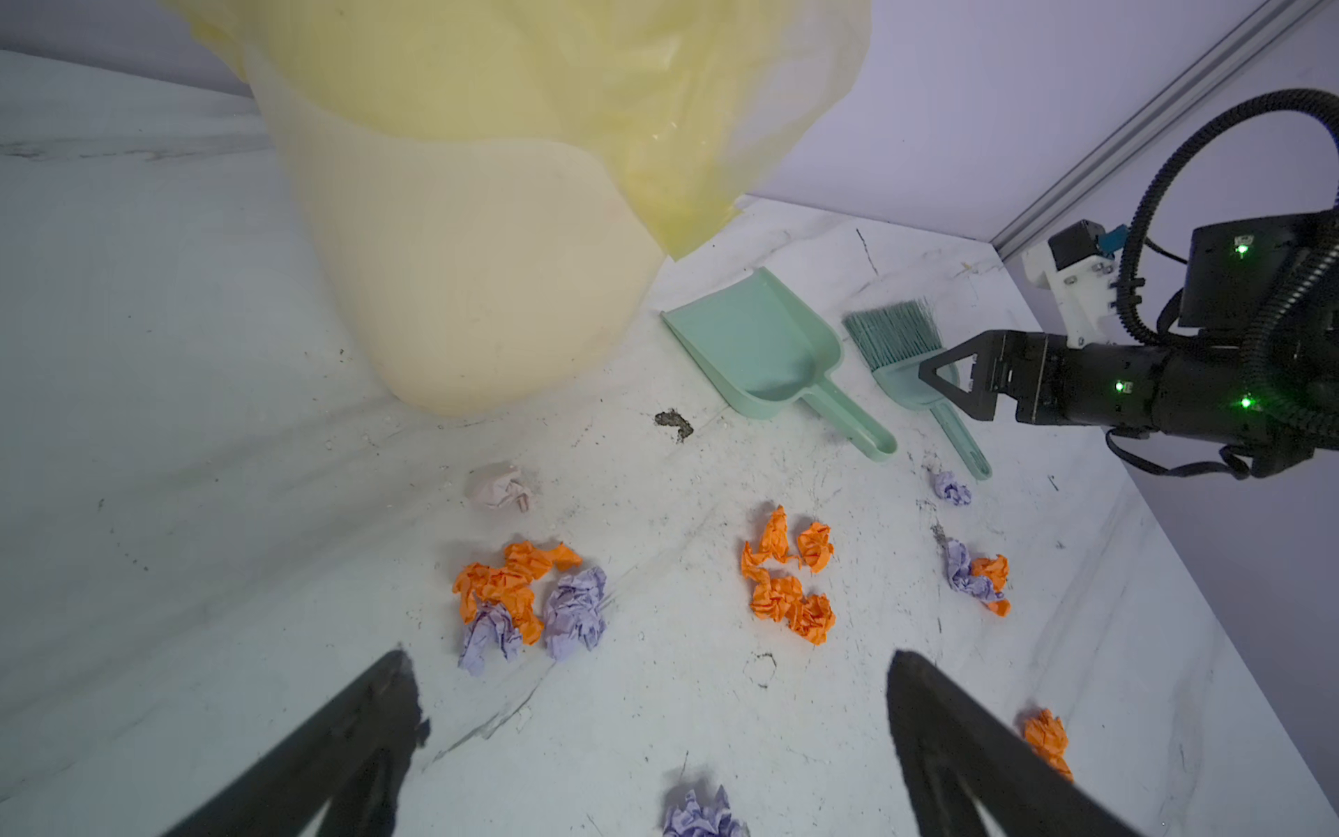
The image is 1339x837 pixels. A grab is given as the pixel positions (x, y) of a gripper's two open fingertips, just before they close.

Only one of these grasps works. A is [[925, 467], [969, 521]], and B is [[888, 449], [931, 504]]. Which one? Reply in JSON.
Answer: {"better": "A", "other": "misses"}

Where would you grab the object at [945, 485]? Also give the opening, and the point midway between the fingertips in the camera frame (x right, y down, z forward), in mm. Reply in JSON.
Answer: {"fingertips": [[921, 480], [974, 506]], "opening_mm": 61, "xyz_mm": [268, 70, 435]}

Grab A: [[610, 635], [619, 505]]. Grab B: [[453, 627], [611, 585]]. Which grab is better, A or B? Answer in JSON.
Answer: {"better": "B", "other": "slips"}

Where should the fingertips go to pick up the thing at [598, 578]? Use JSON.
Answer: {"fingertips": [[532, 688], [534, 522]]}

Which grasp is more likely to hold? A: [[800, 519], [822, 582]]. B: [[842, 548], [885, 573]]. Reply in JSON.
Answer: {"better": "A", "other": "misses"}

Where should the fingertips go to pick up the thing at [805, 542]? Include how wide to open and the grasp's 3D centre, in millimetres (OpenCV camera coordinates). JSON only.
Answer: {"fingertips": [[810, 513], [812, 589]], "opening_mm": 54, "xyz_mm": [116, 97, 356]}

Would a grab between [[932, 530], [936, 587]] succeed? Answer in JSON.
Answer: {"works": false, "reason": "misses"}

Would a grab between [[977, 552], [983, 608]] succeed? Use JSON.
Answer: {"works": true}

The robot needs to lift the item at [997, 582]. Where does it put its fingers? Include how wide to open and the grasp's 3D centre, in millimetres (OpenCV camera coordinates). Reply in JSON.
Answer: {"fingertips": [[959, 613], [986, 541]], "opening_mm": 82, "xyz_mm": [267, 129, 398]}

